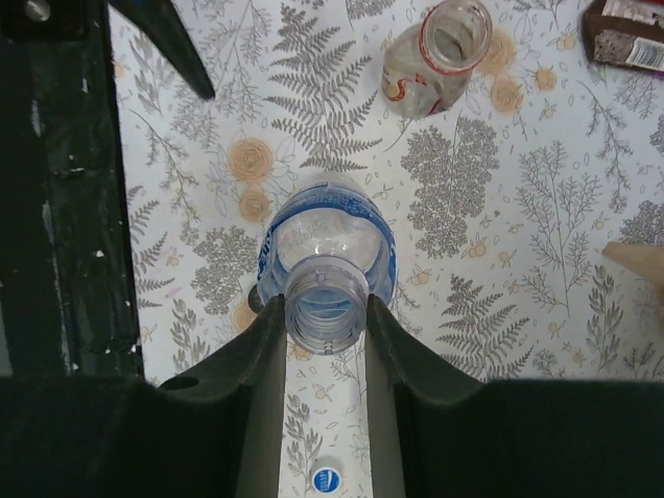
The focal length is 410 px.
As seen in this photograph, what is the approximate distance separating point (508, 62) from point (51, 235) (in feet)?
1.459

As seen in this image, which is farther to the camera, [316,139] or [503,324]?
[503,324]

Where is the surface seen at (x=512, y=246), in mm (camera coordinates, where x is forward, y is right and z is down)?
(388, 171, -2)

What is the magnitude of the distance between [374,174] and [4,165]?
0.332m

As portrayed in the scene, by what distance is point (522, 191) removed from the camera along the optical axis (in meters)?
0.382

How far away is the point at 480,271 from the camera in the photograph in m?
0.389

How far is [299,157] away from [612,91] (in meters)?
0.294

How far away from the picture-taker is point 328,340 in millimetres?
137

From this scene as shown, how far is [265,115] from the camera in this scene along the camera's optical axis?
367 mm

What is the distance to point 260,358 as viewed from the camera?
8.9cm

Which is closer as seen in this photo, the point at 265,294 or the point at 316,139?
the point at 265,294

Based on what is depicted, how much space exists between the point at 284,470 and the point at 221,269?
0.212 meters

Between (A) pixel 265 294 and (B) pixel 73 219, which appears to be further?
(B) pixel 73 219

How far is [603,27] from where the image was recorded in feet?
1.153

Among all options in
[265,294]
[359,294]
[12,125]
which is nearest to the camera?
[359,294]

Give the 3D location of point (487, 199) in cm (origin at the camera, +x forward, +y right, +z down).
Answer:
(38.2, 14.5, -4.6)

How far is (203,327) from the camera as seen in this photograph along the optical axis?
38.7 cm

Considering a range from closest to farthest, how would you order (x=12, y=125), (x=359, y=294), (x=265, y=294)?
(x=359, y=294) < (x=265, y=294) < (x=12, y=125)

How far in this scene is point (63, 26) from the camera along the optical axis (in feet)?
1.154

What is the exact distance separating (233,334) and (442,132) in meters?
0.270

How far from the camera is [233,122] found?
0.366m

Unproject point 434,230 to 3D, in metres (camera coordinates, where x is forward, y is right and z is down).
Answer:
(0.384, 0.096, -0.017)

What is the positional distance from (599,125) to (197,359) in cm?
43.7
